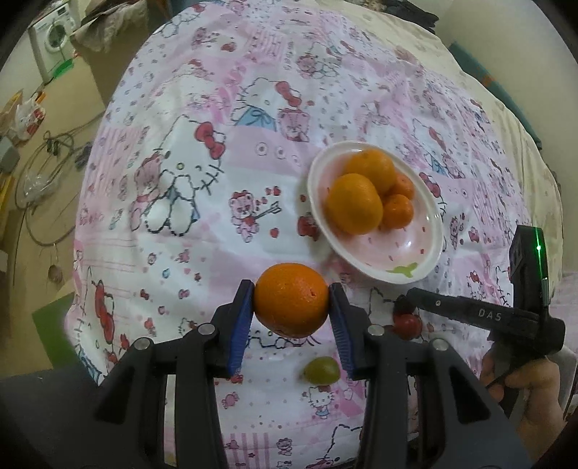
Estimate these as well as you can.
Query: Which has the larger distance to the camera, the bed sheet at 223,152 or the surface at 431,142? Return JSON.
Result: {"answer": "surface at 431,142"}
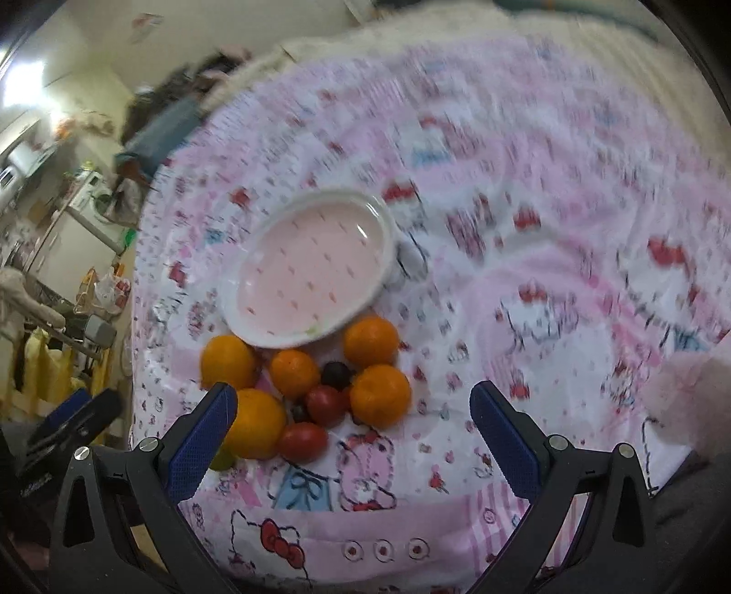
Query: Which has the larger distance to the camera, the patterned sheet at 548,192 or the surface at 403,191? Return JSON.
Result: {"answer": "surface at 403,191"}
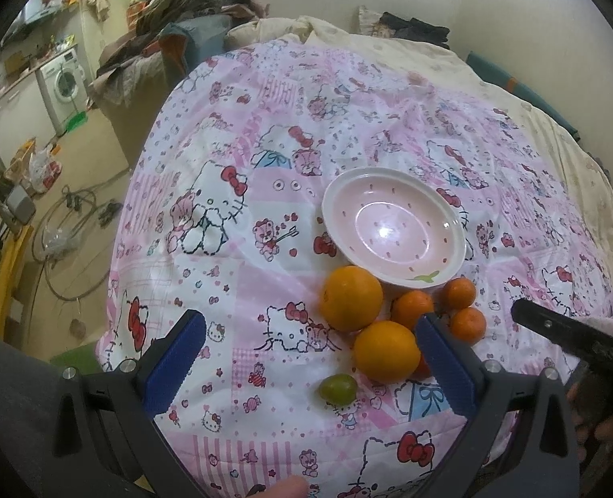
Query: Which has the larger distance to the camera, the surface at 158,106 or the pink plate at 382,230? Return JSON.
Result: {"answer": "surface at 158,106"}
